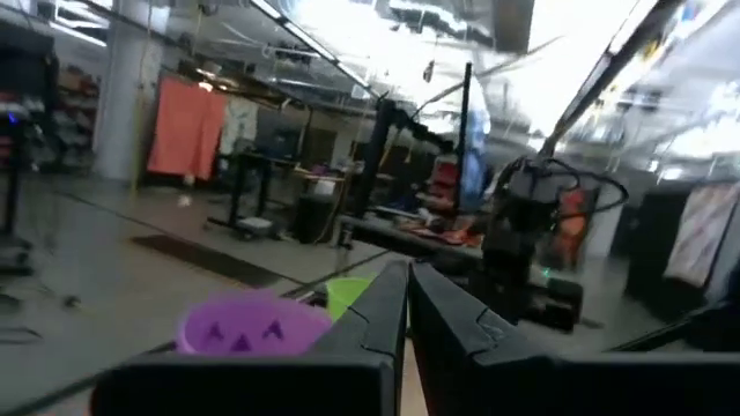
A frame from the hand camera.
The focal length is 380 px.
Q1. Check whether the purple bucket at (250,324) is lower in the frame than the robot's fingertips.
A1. yes

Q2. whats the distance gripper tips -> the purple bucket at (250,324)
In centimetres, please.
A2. approx. 41.1 centimetres

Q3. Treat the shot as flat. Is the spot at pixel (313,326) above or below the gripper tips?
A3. below

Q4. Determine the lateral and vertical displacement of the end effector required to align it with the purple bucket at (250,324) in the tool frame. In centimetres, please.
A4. left: 16.5 centimetres, then down: 23.5 centimetres

